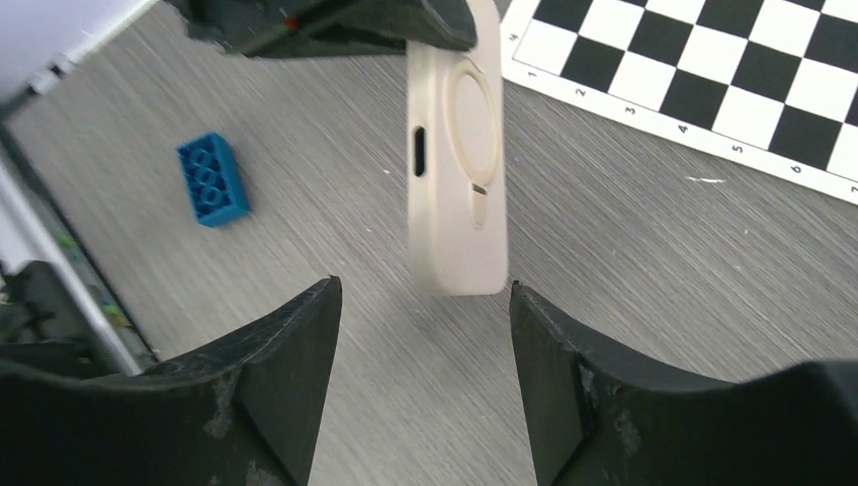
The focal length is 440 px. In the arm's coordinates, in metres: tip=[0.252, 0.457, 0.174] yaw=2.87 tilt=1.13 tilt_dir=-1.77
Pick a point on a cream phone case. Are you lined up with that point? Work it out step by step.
Cream phone case: pixel (456, 187)
Spot straight below the gripper: (429, 299)
Offset right in the picture ≈ 0.011 m
Offset up in the picture ≈ 0.043 m
Picture right, in the arm's axes = (cos(yaw), sin(yaw)) = (cos(2.87), sin(2.87)) = (-0.963, 0.268)
Picture up, in the arm's axes = (-sin(yaw), cos(yaw)) = (-0.268, -0.963)
Move = offset right · picture right + offset up · picture up = 0.011 · (-0.963, 0.268) + 0.043 · (-0.268, -0.963) = (-0.022, -0.038) m
Goal = tip + move = (0.252, 0.457) + (-0.022, -0.038) = (0.230, 0.419) m
Distance to move = √((-0.022)² + (-0.038)²) = 0.044 m
Lined up (within 0.02 m)? 0.044 ≥ 0.02, so no
